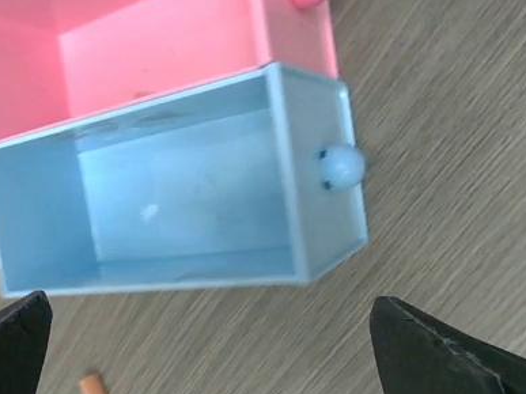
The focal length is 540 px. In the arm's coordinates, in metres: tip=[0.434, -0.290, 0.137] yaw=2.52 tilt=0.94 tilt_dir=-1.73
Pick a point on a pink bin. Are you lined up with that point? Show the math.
Pink bin: at (155, 4)
Where the gripper would land if lowered vertically: (280, 285)
Error right in the picture ≈ -0.103 m
Error up in the picture ≈ 0.134 m
Picture right, in the arm's axes = (cos(yaw), sin(yaw)) = (cos(2.52), sin(2.52)) = (-0.813, 0.582)
Picture up, in the arm's axes = (-sin(yaw), cos(yaw)) = (-0.582, -0.813)
Move = error right × picture right + error up × picture up = -0.103 × (-0.813, 0.582) + 0.134 × (-0.582, -0.813) = (0.006, -0.169) m
New position = tip + move = (0.434, -0.290) + (0.006, -0.169) = (0.440, -0.459) m
Length of the move = √(0.006² + (-0.169)²) = 0.169 m
Lined up (within 0.02 m)? 0.169 ≥ 0.02, so no
